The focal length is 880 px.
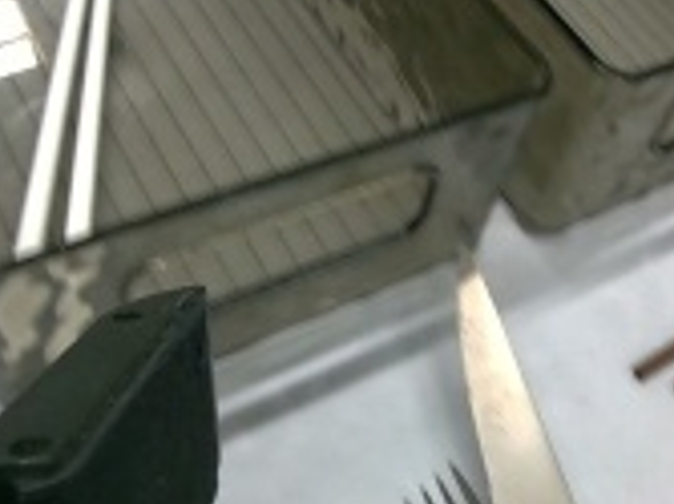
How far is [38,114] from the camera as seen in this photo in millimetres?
298

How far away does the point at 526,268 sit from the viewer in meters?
0.284

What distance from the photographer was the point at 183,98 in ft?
1.014

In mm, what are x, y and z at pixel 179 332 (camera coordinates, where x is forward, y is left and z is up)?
(92, 16, -8)

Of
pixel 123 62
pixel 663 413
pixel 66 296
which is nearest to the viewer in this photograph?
pixel 66 296

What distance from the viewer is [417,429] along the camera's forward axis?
9.77 inches

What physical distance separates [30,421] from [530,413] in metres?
0.178

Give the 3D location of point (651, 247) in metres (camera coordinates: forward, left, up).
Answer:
(0.294, -0.110, 0.001)

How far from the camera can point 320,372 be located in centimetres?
25.6

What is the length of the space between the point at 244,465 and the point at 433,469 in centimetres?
5.2

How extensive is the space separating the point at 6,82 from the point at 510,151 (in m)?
0.172

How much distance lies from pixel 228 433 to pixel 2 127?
0.420ft

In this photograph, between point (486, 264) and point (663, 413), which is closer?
point (663, 413)

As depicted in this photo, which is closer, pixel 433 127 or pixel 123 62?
pixel 433 127

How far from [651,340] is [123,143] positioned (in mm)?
182

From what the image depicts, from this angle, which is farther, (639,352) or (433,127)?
(639,352)

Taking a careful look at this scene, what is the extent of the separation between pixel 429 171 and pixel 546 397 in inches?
3.23

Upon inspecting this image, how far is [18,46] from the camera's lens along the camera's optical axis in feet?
1.037

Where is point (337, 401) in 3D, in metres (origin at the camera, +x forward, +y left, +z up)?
(0.251, -0.001, -0.043)

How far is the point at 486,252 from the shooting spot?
286mm

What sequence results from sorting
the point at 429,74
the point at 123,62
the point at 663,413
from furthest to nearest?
the point at 123,62
the point at 429,74
the point at 663,413

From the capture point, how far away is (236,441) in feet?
0.794

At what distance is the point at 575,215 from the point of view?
11.23 inches
